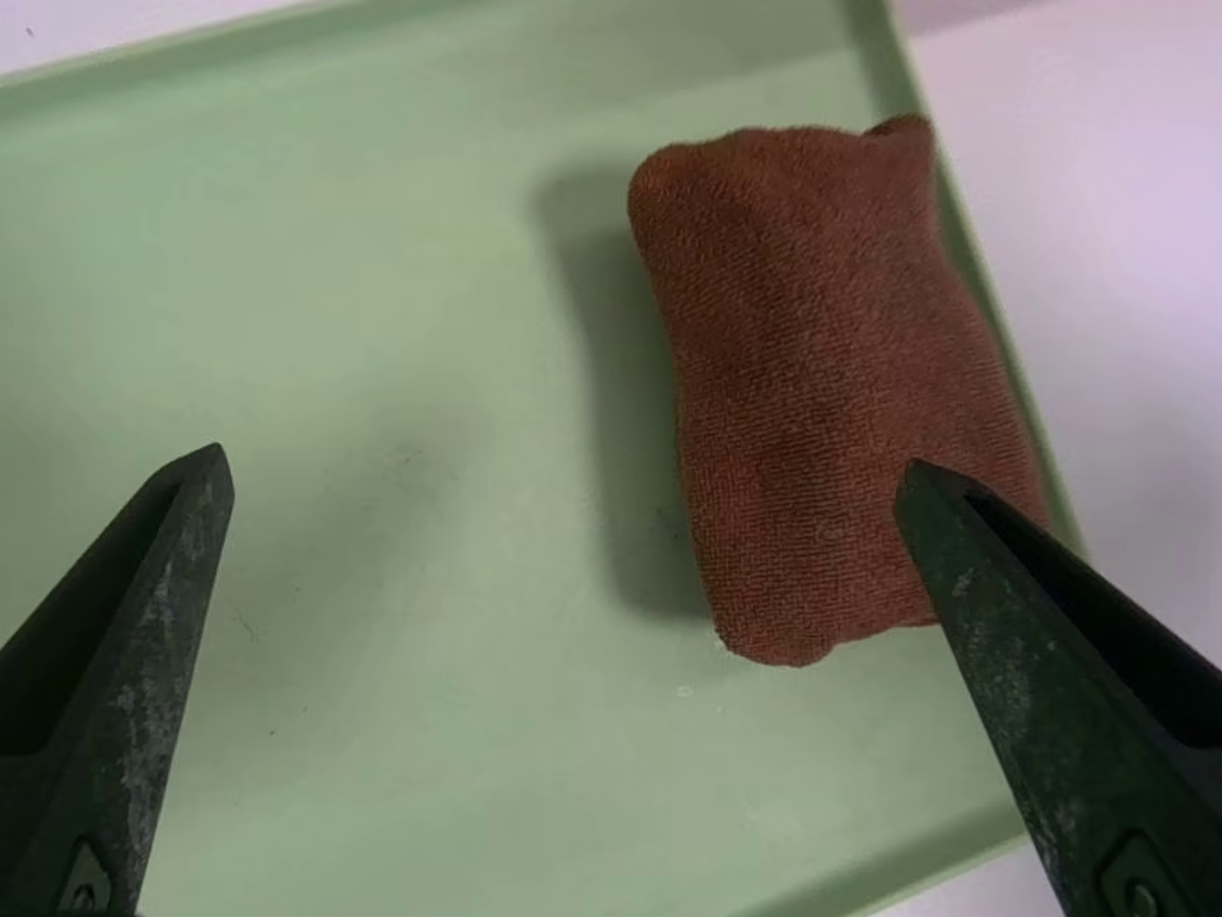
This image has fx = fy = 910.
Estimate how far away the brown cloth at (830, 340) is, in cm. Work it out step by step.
Actual size ≈ 11.0 cm
Edge pixels: (785, 130), (892, 627)
Size in pixels = √((892 − 785)² + (627 − 130)²) = 508 px
Distance from the camera = focal length × actual size / size in pixels = 910 × 11.0 / 508 = 19.7 cm
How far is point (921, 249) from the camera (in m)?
0.193
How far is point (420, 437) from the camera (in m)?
0.237
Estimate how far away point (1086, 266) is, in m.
0.273
